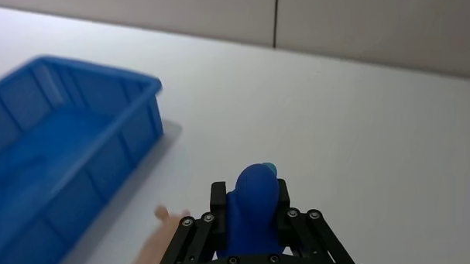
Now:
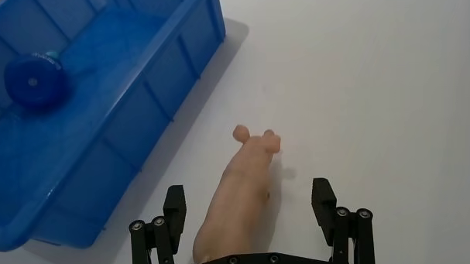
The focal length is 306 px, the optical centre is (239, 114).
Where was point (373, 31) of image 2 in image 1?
[277, 134]
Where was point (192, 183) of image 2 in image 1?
[118, 259]
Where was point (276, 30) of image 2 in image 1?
[204, 131]
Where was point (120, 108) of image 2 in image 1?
[63, 190]
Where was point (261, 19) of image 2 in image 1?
[192, 122]
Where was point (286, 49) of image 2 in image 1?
[209, 146]
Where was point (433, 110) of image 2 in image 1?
[316, 195]
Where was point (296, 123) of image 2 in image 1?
hidden
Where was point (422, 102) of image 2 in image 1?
[308, 189]
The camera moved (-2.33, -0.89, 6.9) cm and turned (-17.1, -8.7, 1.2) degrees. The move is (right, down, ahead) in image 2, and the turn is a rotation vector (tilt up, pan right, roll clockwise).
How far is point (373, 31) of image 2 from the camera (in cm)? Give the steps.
Same point in image 1: (277, 134)
Lens distortion: small
With the camera's turn undone = (277, 134) rotated by (17.1, 8.7, -1.2) degrees = (327, 39)
Shift in x = 327 - 373 = -46 px
Pixels from centre = 327 - 239 = 88 px
Depth = (focal length * move right - pixels from centre * move ahead) / shift = (306 * (-2.33) - 88 * 6.9) / (-46) = (-712.98 - 607.2) / (-46) = -1320.18 / (-46) = 28.7 cm
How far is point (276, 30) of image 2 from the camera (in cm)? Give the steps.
Same point in image 1: (204, 131)
Lens distortion: small
With the camera's turn undone = (204, 131) rotated by (17.1, 8.7, -1.2) degrees = (250, 38)
Shift in x = 250 - 276 = -26 px
Pixels from centre = 250 - 239 = 11 px
Depth = (focal length * move right - pixels from centre * move ahead) / shift = (306 * (-2.33) - 11 * 6.9) / (-26) = (-712.98 - 75.9) / (-26) = -788.88 / (-26) = 30.3 cm
